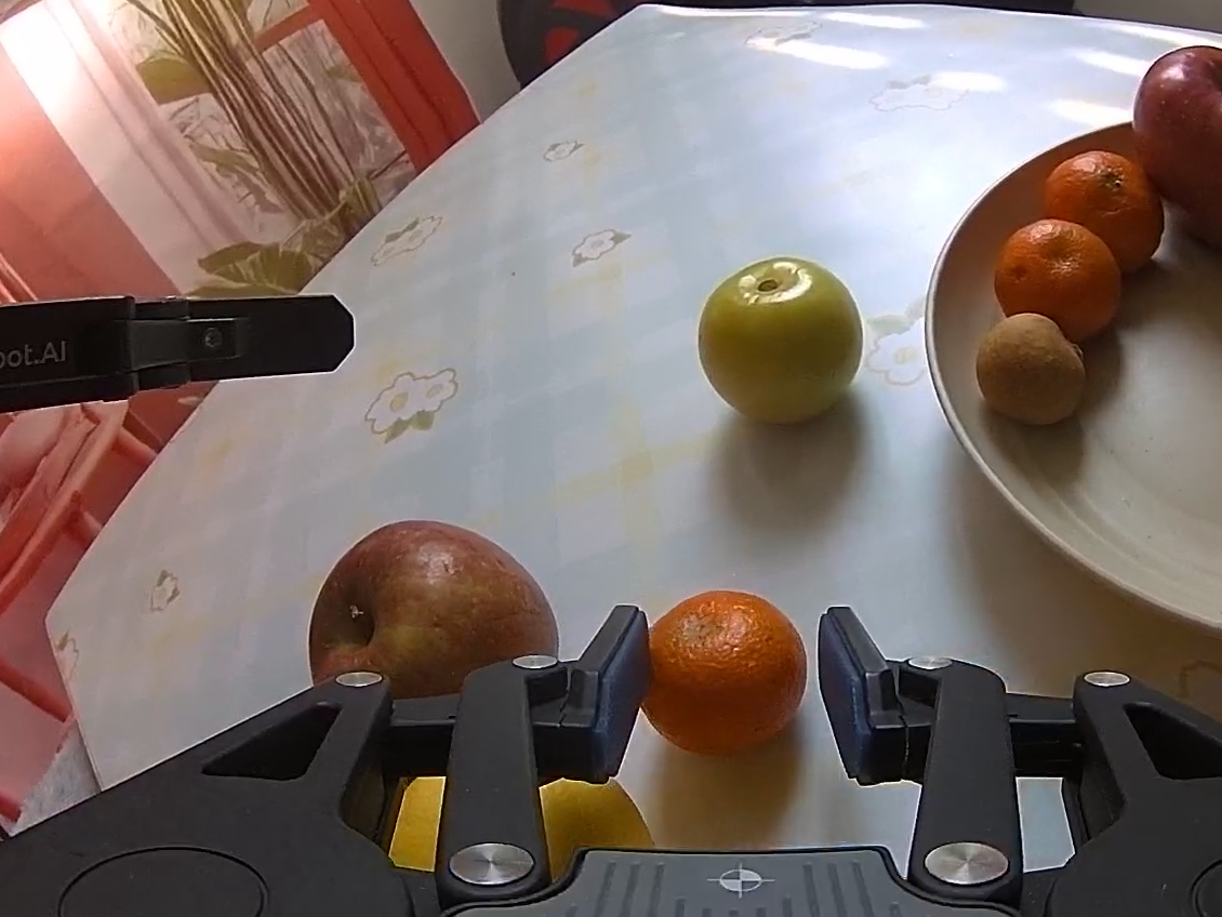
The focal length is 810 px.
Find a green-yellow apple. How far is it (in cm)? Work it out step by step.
Position in the image: (782, 337)
Endpoints: (780, 257), (780, 424)
Apparent size = 424 - 257 = 167 px
Real size ≈ 4.7 cm
Distance from the camera = focal length * real size / apparent size = 810 * 4.7 / 167 = 22.8 cm
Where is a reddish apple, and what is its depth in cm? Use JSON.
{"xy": [434, 602], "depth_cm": 16.6}
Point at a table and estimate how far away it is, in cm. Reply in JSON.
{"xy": [596, 137], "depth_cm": 41.9}
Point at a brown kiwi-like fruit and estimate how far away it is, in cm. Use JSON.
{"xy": [1031, 367], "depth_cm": 19.3}
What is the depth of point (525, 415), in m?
0.283
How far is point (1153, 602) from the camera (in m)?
0.143
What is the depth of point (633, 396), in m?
0.272
